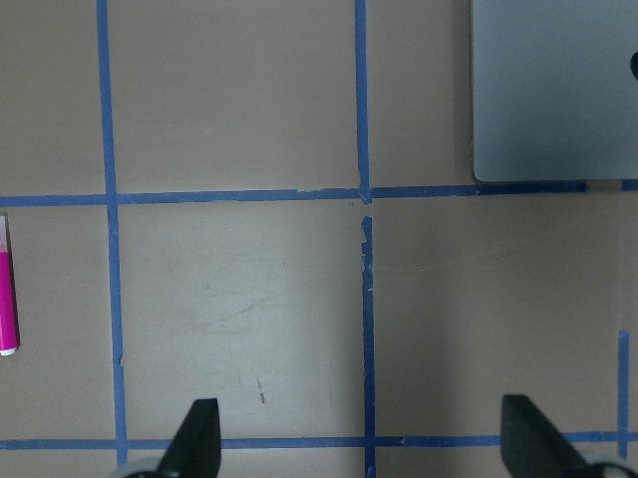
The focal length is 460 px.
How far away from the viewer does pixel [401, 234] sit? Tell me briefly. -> It's about 434 mm away.
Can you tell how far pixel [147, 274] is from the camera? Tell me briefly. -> Roughly 442 mm from the viewpoint.
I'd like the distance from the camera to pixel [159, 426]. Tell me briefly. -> Close to 450 mm.
